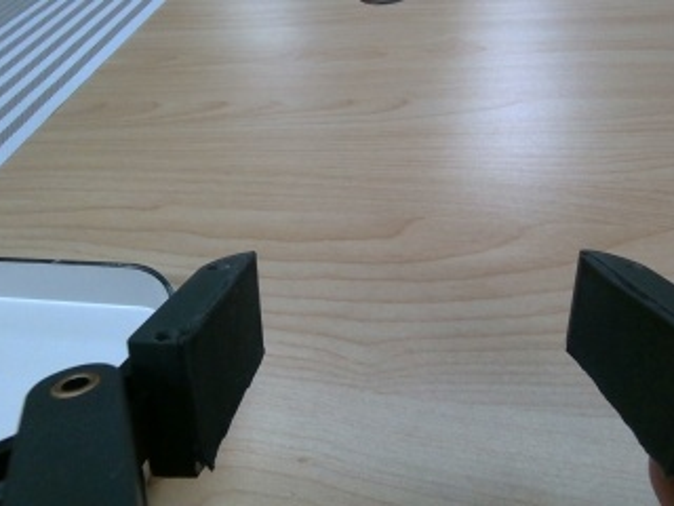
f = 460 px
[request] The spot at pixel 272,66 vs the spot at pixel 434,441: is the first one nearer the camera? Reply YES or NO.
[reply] NO
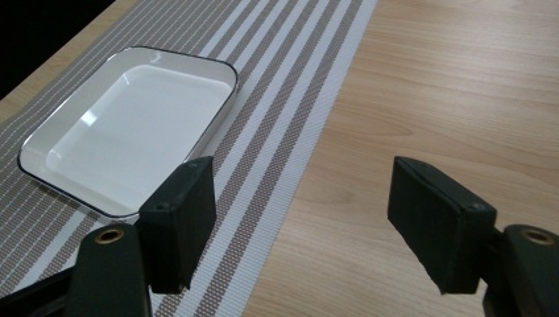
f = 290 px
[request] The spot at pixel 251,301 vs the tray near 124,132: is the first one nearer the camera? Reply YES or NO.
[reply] YES
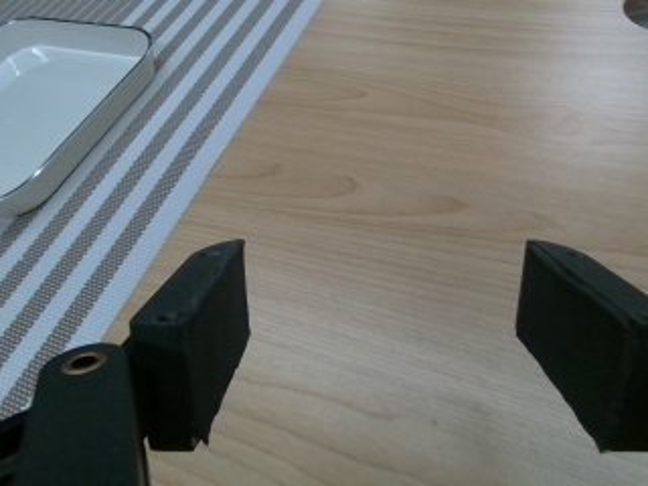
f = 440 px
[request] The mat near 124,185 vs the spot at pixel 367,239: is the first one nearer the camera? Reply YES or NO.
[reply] NO
